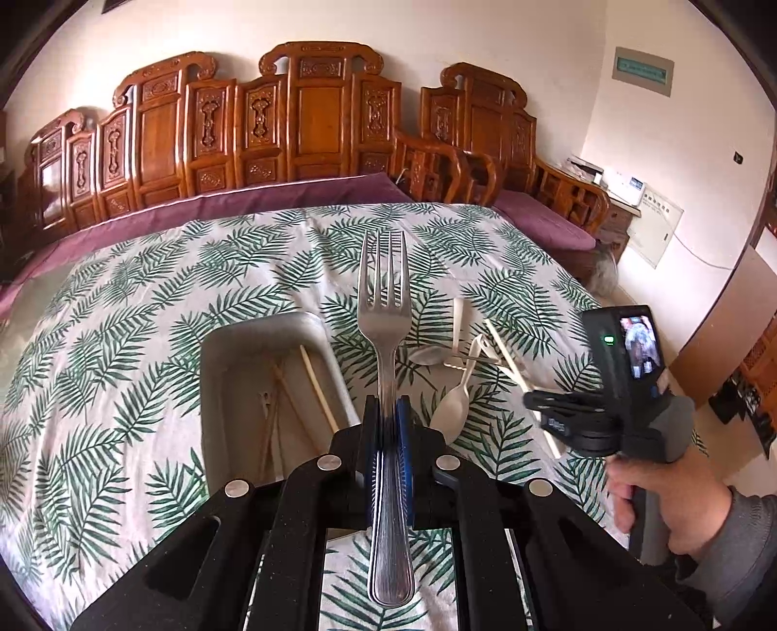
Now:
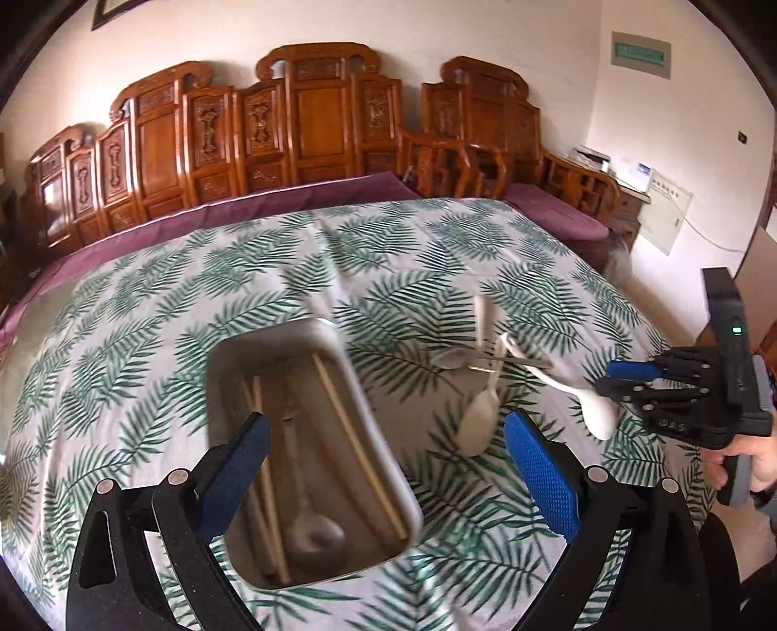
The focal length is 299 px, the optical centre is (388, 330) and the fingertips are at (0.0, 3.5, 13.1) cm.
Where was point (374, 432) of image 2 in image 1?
[352, 421]
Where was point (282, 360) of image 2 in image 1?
[271, 350]
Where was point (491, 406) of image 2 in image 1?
[462, 401]
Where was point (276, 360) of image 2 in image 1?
[264, 350]
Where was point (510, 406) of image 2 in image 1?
[480, 402]
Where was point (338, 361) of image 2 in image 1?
[323, 353]
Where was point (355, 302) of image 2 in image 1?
[341, 298]
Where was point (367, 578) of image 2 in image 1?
[342, 553]
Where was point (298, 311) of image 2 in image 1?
[287, 305]
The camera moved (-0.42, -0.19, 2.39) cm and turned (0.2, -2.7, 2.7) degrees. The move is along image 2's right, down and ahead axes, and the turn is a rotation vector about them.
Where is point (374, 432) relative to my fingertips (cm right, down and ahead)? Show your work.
Match in image 1: (352, 421)
Lens distortion: too large to triangulate
Depth by eye ≈ 20.6 cm
Right of the camera ≈ -1.0 cm
Down from the camera ≈ 7.3 cm
From the fingertips = (right, down, depth) - fingertips = (-1.0, 7.3, 20.6) - (0.0, 3.5, 13.1) = (-1.0, 3.8, 7.5) cm
Between the fingers? no
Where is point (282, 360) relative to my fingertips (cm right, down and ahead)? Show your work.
Match in image 1: (271, 350)
Lens distortion: small
Without the rotation = (271, 350) rotated by (-0.2, 2.7, -2.7) degrees = (288, 356)
Disparity in x = 288 - 282 = 6 px, too small to triangulate
Depth by eye ≈ 28.1 cm
Right of the camera ≈ -10.4 cm
Down from the camera ≈ 2.9 cm
From the fingertips = (right, down, depth) - fingertips = (-10.4, 2.9, 28.1) - (0.0, 3.5, 13.1) = (-10.4, -0.6, 15.0) cm
Between the fingers? no
